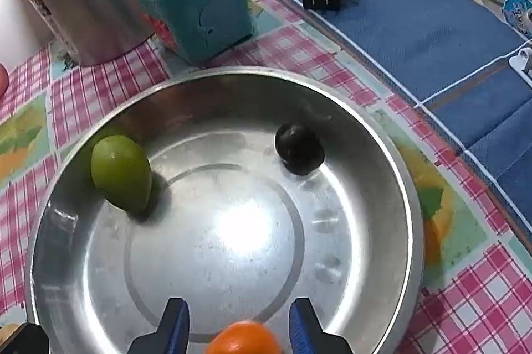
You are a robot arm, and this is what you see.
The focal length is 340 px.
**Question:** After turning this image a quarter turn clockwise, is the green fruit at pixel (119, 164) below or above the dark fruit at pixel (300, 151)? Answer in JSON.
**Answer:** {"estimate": "above"}

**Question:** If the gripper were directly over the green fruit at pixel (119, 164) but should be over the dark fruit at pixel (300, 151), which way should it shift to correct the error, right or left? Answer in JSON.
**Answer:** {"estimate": "right"}

